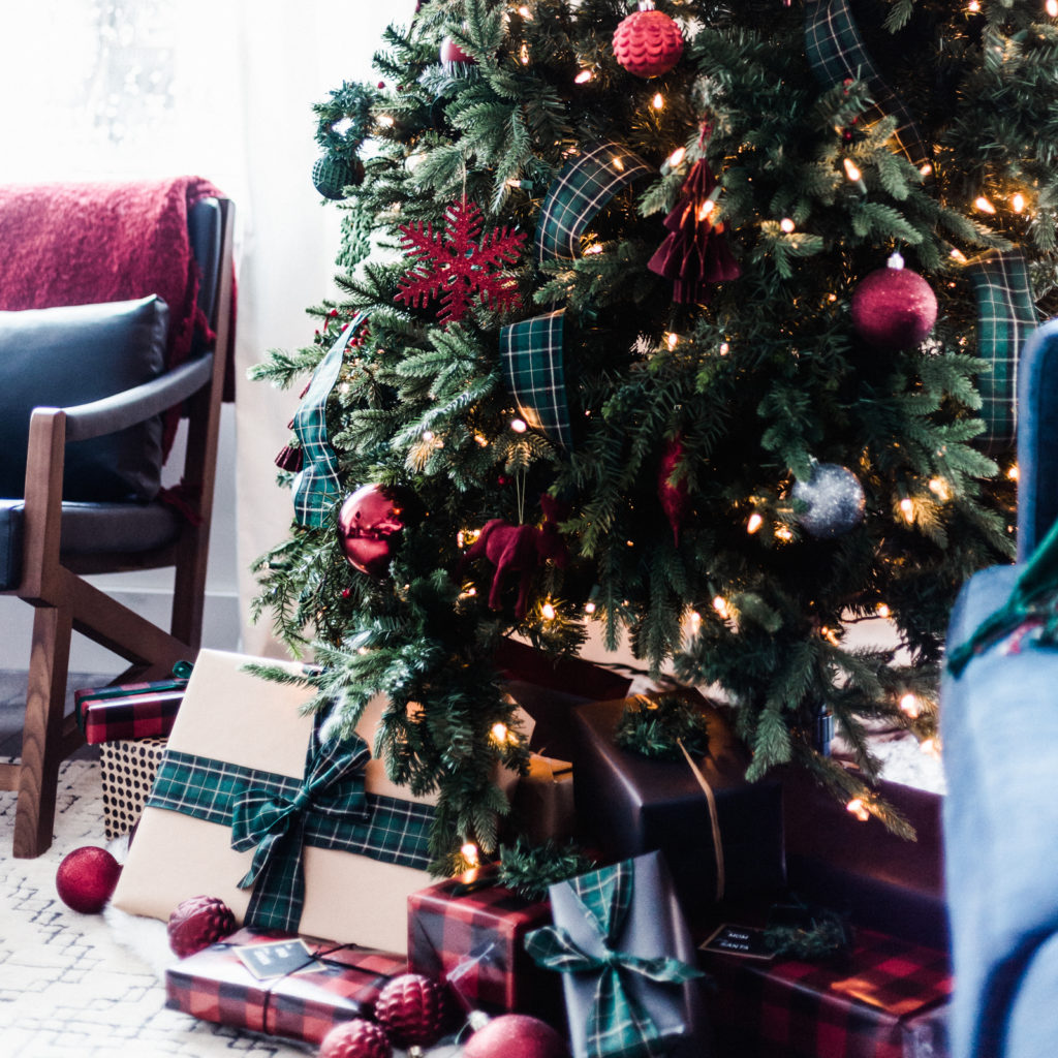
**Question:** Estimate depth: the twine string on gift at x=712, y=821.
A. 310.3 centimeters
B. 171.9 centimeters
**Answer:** B

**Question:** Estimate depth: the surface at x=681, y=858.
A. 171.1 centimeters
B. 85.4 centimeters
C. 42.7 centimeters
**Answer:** A

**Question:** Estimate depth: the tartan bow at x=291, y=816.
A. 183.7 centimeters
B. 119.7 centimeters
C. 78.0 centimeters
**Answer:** A

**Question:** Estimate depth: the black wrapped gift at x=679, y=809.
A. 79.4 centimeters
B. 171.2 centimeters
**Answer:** B

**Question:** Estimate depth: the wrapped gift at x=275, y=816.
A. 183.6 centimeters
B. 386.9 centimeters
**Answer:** A

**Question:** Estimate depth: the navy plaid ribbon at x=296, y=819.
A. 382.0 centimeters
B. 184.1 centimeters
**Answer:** B

